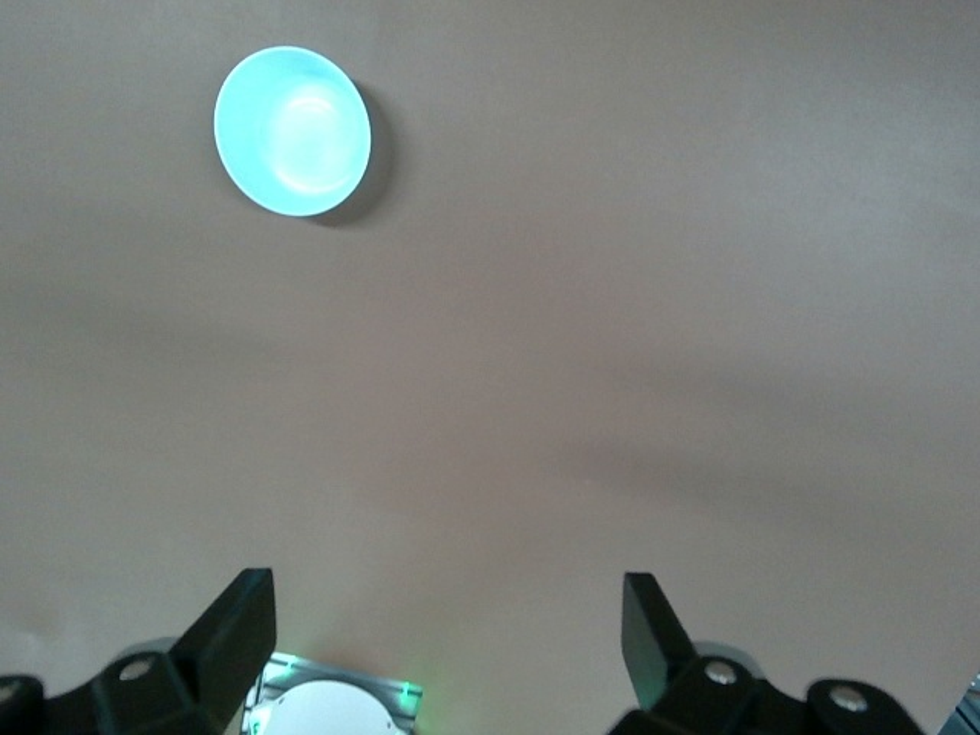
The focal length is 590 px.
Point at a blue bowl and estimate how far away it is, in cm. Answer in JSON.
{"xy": [291, 115], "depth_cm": 48.0}
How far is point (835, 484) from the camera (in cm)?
57.7
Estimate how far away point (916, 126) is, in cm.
47.3
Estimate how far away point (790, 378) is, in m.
0.54
